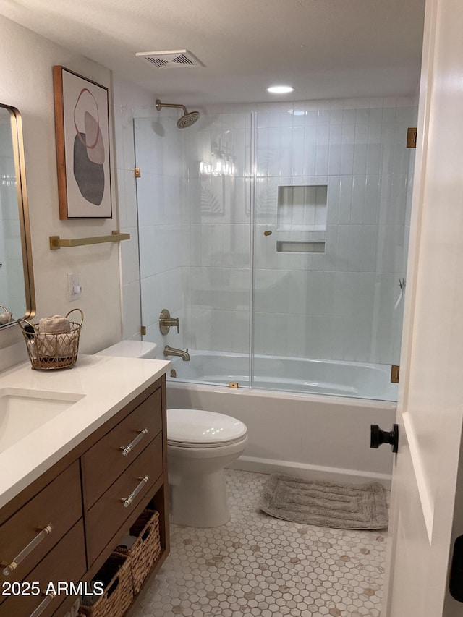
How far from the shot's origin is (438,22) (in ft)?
2.99

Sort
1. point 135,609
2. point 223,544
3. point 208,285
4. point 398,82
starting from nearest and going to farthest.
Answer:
point 135,609
point 223,544
point 398,82
point 208,285

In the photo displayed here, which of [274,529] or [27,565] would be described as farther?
[274,529]

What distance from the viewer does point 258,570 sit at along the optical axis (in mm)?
2094

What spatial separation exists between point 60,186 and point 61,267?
0.36 m

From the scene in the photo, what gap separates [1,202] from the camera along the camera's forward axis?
182cm

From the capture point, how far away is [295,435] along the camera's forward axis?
281cm

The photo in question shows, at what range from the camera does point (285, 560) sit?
215 cm

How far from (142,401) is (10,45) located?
56.5 inches

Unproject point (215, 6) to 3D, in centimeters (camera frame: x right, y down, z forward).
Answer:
(-6, -109, 175)

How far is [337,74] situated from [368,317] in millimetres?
1543

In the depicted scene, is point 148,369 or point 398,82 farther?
point 398,82

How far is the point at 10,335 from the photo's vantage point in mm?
1912

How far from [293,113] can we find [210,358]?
1769 millimetres

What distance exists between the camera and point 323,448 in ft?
9.12

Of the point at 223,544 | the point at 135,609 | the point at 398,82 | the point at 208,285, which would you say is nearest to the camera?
the point at 135,609

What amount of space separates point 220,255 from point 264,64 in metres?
1.32

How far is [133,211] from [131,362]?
127 centimetres

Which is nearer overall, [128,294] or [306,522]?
[306,522]

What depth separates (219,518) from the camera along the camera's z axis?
94.0 inches

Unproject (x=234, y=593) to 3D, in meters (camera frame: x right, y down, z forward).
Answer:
(0.01, 1.16, 1.96)

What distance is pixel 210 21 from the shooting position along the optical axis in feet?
6.19

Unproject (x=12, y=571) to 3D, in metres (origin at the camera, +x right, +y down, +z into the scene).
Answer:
(-0.49, 0.59, 1.09)
